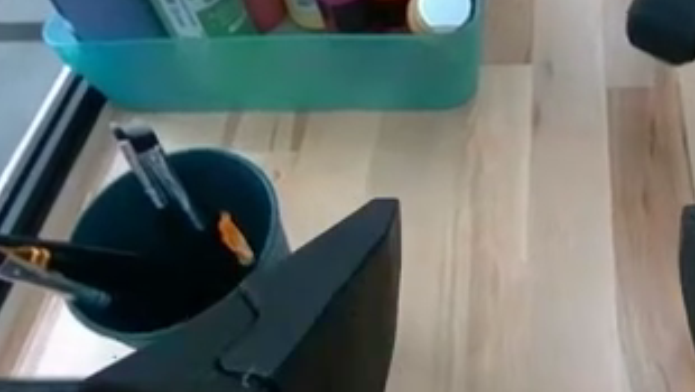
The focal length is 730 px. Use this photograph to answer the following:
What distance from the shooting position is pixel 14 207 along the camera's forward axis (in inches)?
17.56

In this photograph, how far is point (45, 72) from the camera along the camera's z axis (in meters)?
1.851

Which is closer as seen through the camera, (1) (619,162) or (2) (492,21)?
(1) (619,162)

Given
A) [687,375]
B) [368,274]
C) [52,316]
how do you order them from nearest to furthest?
[368,274]
[687,375]
[52,316]

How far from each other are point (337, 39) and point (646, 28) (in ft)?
0.534

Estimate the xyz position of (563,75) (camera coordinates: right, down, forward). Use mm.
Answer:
(131, -73, 424)

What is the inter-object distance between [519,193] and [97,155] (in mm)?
258

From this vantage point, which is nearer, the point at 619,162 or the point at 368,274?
the point at 368,274

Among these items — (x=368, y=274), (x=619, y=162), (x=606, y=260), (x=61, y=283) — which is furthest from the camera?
(x=619, y=162)

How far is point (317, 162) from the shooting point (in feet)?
1.414

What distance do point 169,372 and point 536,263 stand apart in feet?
1.033

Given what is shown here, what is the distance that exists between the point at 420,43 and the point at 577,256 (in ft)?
0.450

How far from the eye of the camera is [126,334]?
271 mm

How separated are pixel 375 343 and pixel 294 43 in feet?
1.073

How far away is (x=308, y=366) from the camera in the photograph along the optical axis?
6.8cm

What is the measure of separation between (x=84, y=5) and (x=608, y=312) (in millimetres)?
320

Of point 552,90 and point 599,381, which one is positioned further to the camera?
point 552,90

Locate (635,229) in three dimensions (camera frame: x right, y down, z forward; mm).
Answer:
(147, 18, 355)

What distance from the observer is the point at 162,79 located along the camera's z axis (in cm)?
45.3

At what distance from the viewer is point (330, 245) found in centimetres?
9.2

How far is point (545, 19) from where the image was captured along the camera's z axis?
1.486 feet

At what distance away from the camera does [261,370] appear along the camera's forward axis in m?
0.065

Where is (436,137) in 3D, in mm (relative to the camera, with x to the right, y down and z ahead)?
(52, -34, 421)
